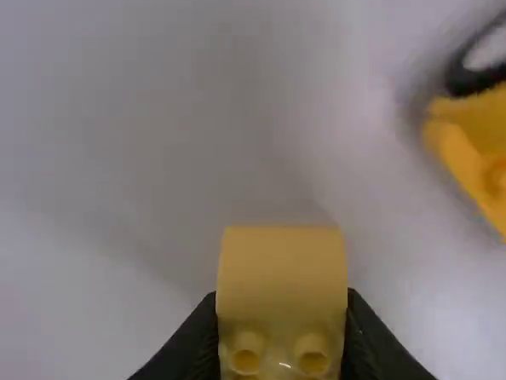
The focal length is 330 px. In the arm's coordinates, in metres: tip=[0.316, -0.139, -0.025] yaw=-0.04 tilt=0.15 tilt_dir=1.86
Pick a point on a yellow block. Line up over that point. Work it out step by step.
Yellow block: pixel (282, 274)
Where the gripper would land: (281, 308)
Offset right in the image ~ 0.001 m
Offset up in the image ~ 0.018 m
Image right, in the arm's axes = (cos(yaw), sin(yaw)) = (cos(-0.04), sin(-0.04)) = (0.999, -0.040)
Image up, in the arm's axes = (-sin(yaw), cos(yaw)) = (0.040, 0.999)
Move = offset right * image right + offset up * image up = 0.001 * (0.999, -0.040) + 0.018 * (0.040, 0.999) = (0.002, 0.018) m
Goal = tip + move = (0.316, -0.139) + (0.002, 0.018) = (0.318, -0.121) m
Length of the move = sqrt(0.002**2 + 0.018**2) = 0.018 m
Already lined up (within 0.02 m)? 0.018 < 0.02, so yes
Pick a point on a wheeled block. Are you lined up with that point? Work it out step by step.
Wheeled block: pixel (503, 164)
Where the gripper would land: (281, 308)
Offset right in the image ~ 0.045 m
Offset up in the image ~ 0.046 m
Image right, in the arm's axes = (cos(yaw), sin(yaw)) = (cos(-0.04), sin(-0.04)) = (0.999, -0.040)
Image up, in the arm's axes = (-sin(yaw), cos(yaw)) = (0.040, 0.999)
Move = offset right * image right + offset up * image up = 0.045 * (0.999, -0.040) + 0.046 * (0.040, 0.999) = (0.047, 0.044) m
Goal = tip + move = (0.316, -0.139) + (0.047, 0.044) = (0.363, -0.095) m
Length of the move = sqrt(0.047**2 + 0.044**2) = 0.064 m
Lined up (within 0.02 m)? 0.064 >= 0.02, so no
